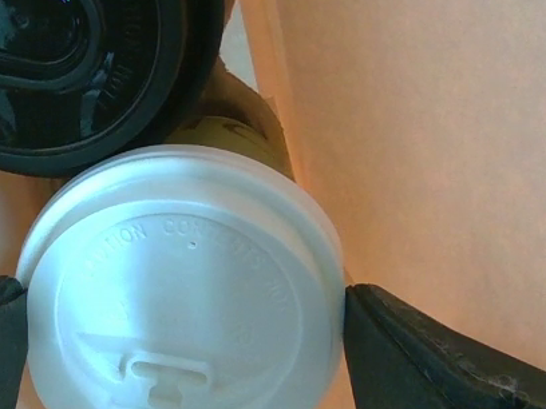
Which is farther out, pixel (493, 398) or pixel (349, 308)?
pixel (349, 308)
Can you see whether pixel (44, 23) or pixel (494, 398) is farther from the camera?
pixel (44, 23)
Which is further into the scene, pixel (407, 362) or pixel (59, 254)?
pixel (59, 254)
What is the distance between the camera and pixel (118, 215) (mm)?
about 123 millimetres
